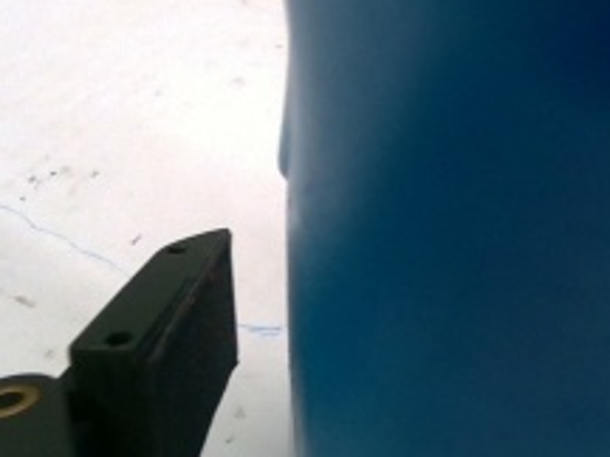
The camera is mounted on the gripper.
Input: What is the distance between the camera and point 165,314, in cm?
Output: 8.0
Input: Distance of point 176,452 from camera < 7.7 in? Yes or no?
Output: Yes.
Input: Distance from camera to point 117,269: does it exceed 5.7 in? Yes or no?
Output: Yes.
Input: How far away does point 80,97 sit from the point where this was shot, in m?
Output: 0.281
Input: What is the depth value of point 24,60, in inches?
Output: 11.9
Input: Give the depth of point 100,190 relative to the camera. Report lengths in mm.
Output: 240
